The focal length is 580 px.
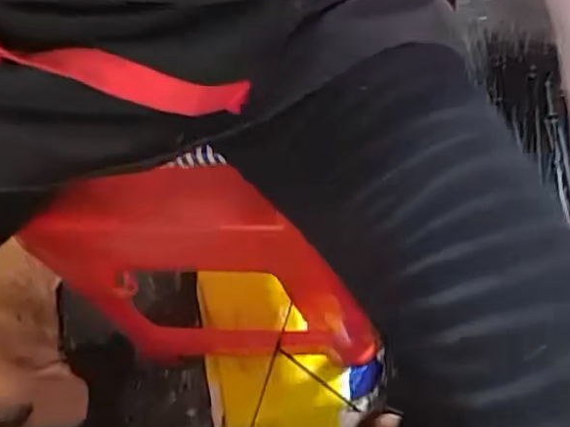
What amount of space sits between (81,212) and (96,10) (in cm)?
22.1

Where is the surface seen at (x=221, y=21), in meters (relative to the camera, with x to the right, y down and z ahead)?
(-0.033, -0.108, 0.357)

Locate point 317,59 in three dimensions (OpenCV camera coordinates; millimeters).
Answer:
(22, -90, 357)

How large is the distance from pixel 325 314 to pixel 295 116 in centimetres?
36.4

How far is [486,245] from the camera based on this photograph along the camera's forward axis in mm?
258

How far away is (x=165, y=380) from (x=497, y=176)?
0.742 metres

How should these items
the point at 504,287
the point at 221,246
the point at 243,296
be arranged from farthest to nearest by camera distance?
1. the point at 243,296
2. the point at 221,246
3. the point at 504,287

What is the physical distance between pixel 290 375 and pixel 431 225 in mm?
645

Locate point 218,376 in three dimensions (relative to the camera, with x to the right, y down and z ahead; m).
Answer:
(-0.100, 0.256, 0.907)

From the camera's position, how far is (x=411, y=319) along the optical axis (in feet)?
0.884

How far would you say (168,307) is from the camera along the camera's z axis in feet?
3.182

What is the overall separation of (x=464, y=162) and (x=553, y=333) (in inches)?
4.19

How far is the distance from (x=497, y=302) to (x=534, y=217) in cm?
5.2

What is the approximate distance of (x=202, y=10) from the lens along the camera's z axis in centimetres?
35.5

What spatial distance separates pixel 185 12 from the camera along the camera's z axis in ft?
1.163

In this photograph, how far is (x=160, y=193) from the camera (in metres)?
0.523

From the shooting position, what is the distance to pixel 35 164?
16.16 inches

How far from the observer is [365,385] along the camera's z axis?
33.86 inches

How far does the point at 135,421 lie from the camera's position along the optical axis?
882 mm

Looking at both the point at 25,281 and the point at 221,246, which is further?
the point at 25,281

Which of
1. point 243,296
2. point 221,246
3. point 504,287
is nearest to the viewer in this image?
point 504,287
